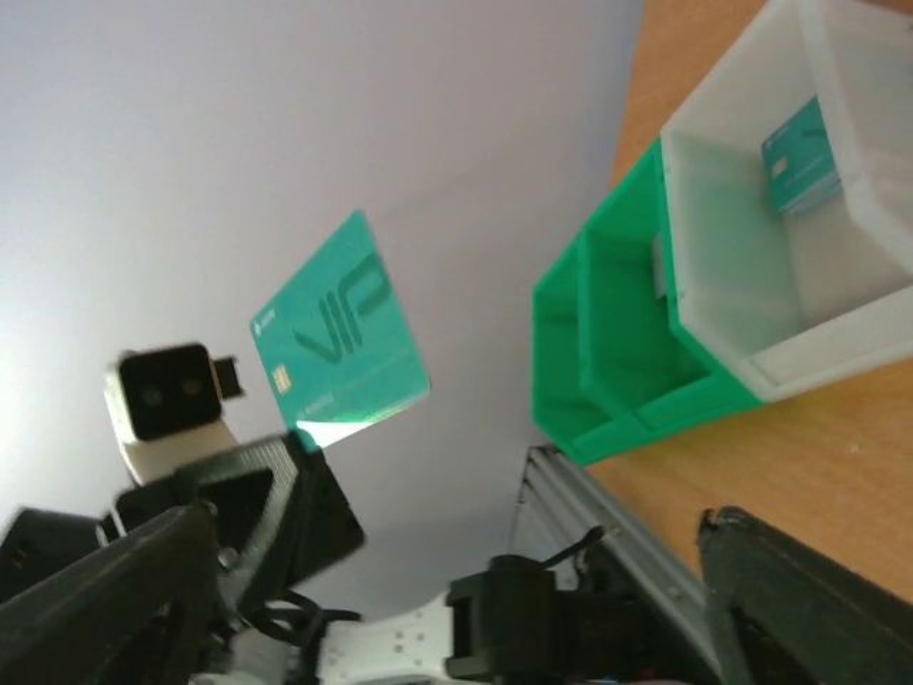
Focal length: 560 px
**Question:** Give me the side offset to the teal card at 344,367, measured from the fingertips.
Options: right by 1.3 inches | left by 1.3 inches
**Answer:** left by 1.3 inches

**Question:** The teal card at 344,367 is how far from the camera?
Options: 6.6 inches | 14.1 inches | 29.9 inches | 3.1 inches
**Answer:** 6.6 inches

